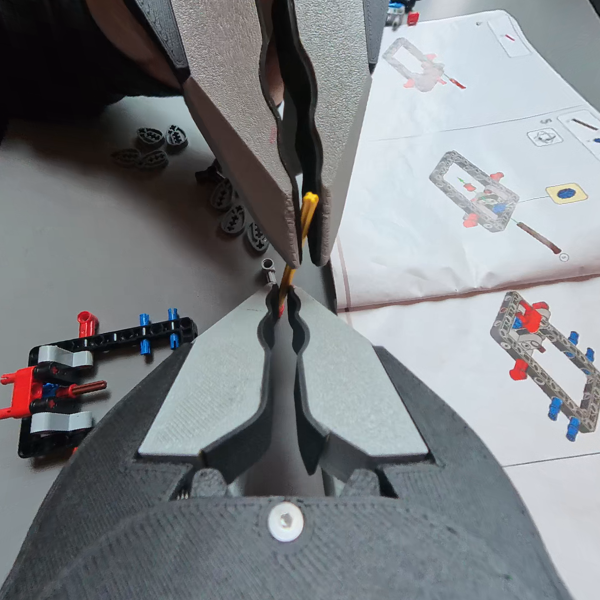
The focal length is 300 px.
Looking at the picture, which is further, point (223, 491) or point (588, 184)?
point (588, 184)

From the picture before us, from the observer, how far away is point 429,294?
0.545 ft

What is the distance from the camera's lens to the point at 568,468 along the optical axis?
0.134m

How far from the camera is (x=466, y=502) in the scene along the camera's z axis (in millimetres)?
56

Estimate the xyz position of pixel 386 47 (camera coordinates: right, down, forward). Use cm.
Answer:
(7.1, -21.2, 27.1)

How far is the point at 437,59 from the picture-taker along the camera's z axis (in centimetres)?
26.2

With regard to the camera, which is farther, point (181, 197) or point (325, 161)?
point (181, 197)

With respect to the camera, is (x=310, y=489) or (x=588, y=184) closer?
(x=310, y=489)

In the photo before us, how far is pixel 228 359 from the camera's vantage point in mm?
88

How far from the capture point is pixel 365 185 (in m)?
0.203

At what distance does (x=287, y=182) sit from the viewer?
9.7cm

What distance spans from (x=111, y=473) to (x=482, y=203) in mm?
222

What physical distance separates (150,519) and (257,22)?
13.0cm

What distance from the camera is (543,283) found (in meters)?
0.173

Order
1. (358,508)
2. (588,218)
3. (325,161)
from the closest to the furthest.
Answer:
(358,508) → (325,161) → (588,218)

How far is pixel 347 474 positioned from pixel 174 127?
26.3cm

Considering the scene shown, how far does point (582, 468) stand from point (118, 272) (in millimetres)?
260

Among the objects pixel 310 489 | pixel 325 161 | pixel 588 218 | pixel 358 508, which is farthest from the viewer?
pixel 588 218

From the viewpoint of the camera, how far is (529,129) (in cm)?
22.0

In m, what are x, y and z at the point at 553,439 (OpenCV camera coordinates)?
(0.114, 0.064, 0.139)

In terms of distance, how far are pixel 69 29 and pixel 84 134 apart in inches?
2.58

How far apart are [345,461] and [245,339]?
47mm

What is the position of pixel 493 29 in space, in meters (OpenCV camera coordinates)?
(0.161, -0.227, 0.276)
